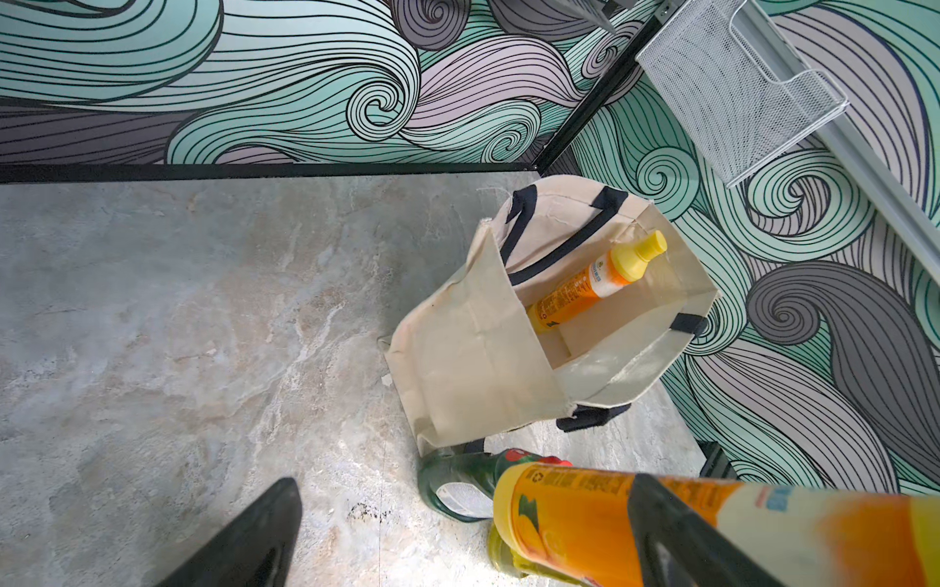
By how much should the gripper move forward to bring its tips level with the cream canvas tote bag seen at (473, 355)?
Approx. 170 millimeters.
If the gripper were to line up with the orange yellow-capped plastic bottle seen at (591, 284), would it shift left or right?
I'm going with right.
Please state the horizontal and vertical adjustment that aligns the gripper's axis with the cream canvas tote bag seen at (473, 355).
The sideways and vertical offset from the gripper's axis to the cream canvas tote bag seen at (473, 355) is 8 millimeters to the right and 80 millimeters down.
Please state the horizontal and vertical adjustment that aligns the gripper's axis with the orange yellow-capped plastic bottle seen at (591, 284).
It's 187 millimeters to the right and 112 millimeters down in the gripper's frame.
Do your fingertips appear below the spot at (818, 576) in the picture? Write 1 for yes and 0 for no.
0.
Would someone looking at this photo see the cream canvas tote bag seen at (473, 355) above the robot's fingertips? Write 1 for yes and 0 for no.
1.
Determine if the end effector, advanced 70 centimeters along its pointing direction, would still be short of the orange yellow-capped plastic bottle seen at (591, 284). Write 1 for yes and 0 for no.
0
